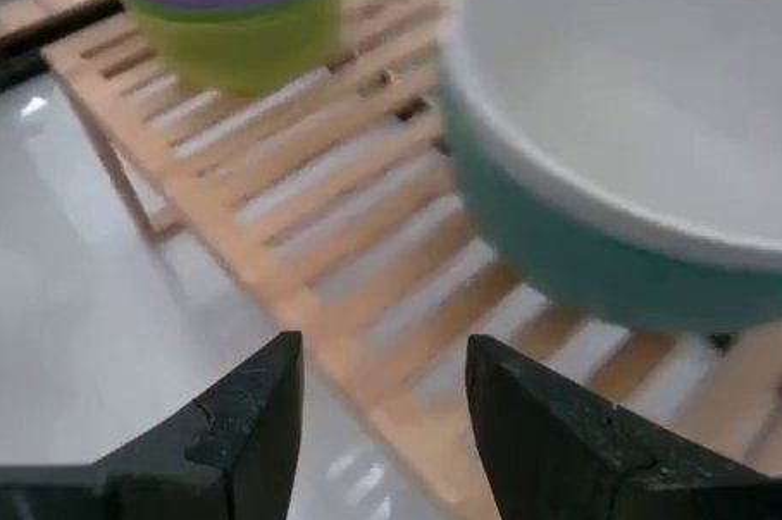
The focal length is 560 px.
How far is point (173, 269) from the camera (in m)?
0.452
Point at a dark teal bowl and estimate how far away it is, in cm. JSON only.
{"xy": [588, 267], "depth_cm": 14.4}
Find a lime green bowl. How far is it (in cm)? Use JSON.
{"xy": [252, 35], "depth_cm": 25.7}
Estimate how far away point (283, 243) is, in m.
0.236
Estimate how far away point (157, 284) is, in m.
0.444
